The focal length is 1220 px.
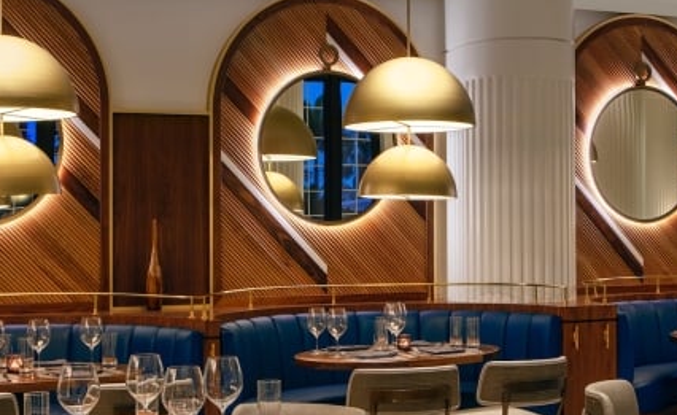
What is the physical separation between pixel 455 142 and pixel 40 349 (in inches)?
131

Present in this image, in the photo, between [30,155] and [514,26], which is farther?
[514,26]

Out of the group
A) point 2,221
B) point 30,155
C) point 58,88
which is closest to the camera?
point 58,88

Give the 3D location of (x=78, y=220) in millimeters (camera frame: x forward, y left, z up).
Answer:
(7850, 1623, -81)

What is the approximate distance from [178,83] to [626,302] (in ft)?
10.8

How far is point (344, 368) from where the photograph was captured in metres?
5.83

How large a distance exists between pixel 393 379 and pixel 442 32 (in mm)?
4107

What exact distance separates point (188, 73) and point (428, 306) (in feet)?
7.18

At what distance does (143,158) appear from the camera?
26.2ft

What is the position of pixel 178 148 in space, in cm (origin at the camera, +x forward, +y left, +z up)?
(804, 103, 38)

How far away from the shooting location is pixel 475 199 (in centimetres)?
820

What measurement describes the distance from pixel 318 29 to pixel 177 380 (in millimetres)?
5403

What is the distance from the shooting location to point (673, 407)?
7.62 metres

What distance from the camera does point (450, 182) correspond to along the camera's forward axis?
644 cm

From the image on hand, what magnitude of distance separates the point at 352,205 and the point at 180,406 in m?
5.34

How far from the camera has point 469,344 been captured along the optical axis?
6490mm

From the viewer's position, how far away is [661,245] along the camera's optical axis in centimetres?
929

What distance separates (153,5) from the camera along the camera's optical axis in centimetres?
802

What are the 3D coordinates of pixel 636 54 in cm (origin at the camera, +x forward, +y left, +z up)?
(922, -227, 117)

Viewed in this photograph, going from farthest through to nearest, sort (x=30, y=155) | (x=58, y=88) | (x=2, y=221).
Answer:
(x=2, y=221), (x=30, y=155), (x=58, y=88)

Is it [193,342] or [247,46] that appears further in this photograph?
[247,46]

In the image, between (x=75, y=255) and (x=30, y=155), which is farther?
(x=75, y=255)

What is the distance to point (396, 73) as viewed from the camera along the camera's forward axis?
5323mm
